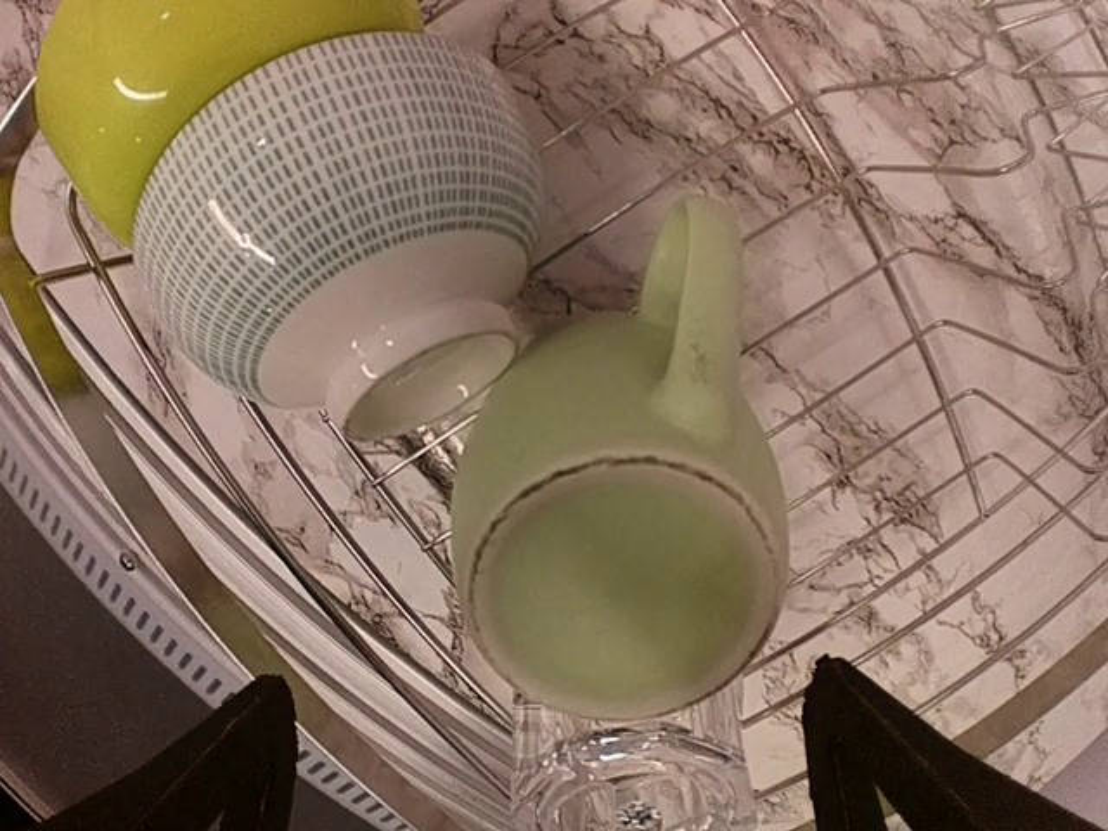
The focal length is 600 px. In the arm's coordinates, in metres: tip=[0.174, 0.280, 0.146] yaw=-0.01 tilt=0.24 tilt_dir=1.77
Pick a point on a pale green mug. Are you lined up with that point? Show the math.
Pale green mug: at (620, 532)
Spot straight below the gripper: (554, 680)
Error right in the image: about 0.010 m
Error up in the image: about 0.031 m
Image right, in the arm's axes = (cos(yaw), sin(yaw)) = (cos(-0.01), sin(-0.01)) = (1.000, -0.010)
Image up, in the arm's axes = (-sin(yaw), cos(yaw)) = (0.010, 1.000)
Move = error right * image right + error up * image up = 0.010 * (1.000, -0.010) + 0.031 * (0.010, 1.000) = (0.010, 0.031) m
New position = tip + move = (0.174, 0.280) + (0.010, 0.031) = (0.184, 0.311) m
Distance to move = sqrt(0.010^2 + 0.031^2) = 0.033 m
Lined up (within 0.02 m)? 0.033 >= 0.02, so no
